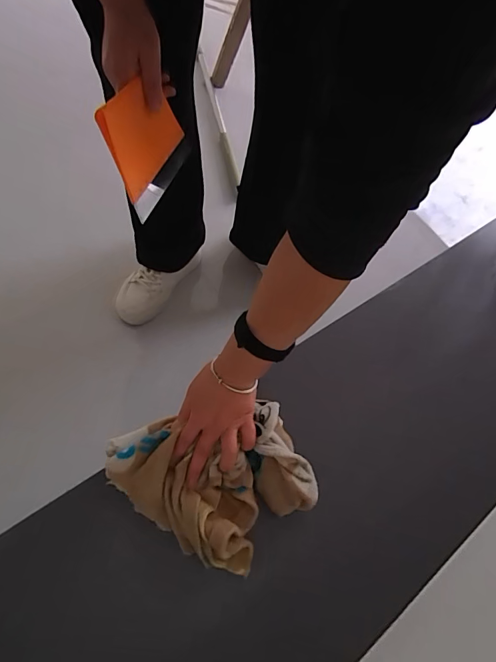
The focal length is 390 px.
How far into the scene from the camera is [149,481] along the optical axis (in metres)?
0.481

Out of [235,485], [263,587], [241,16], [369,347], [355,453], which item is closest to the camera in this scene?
[235,485]

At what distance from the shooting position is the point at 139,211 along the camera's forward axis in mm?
482

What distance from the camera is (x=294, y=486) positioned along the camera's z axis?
1.575 feet

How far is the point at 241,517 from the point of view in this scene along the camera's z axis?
48.6 centimetres

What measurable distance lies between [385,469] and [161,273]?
23.17 inches

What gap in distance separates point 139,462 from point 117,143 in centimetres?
37.3

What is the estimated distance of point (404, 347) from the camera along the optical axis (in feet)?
2.230

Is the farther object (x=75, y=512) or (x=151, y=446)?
(x=75, y=512)

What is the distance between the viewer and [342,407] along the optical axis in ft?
2.091

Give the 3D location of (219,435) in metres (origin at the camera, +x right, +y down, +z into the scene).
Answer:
(-0.035, 0.131, 0.489)

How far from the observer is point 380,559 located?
20.55 inches

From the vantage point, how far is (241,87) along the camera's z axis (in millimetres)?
1250

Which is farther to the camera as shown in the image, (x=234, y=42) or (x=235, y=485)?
(x=234, y=42)

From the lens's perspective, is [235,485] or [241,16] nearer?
[235,485]

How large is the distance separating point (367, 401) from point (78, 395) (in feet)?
3.228

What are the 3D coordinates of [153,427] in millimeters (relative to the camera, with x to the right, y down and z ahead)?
(-124, 126, 513)

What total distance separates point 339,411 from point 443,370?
0.658 feet

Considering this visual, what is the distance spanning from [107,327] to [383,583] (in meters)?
1.286

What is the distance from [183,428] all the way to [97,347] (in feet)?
3.228

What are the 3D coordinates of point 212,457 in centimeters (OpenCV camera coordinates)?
(-4.5, 16.0, 49.7)

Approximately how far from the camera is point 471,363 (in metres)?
0.677

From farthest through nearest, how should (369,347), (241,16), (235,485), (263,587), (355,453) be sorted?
(241,16) > (369,347) > (355,453) > (263,587) > (235,485)
